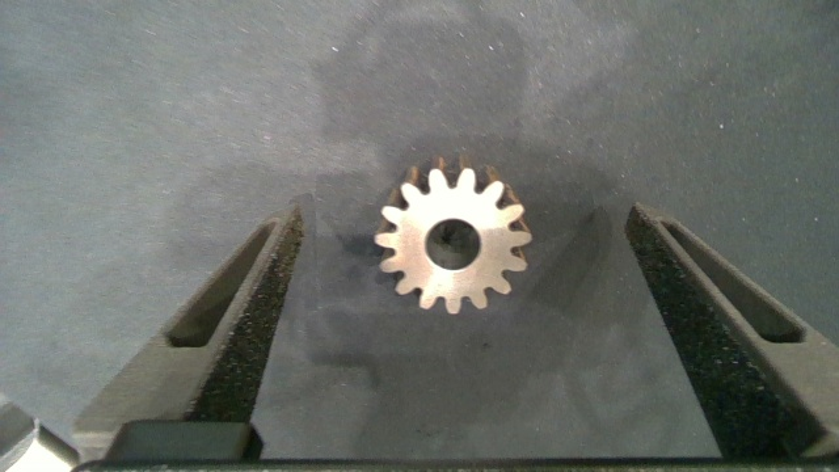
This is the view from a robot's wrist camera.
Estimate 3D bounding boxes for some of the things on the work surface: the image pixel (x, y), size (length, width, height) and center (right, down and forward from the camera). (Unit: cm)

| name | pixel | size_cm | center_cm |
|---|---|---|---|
| metal gear | [489, 227] | [4.0, 3.9, 2.6] | [1.0, -0.3, 12.6] |

